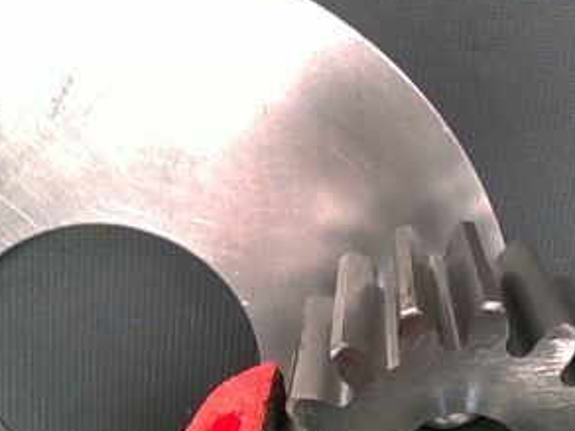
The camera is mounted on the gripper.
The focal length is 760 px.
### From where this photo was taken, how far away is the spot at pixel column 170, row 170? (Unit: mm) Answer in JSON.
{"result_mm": 121}

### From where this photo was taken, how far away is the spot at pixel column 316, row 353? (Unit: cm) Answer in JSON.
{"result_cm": 9.0}

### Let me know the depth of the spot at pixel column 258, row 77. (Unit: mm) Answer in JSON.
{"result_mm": 116}

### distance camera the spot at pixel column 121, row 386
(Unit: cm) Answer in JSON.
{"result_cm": 13.7}

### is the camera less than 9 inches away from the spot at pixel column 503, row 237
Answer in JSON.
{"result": true}

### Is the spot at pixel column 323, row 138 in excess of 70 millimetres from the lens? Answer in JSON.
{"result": true}

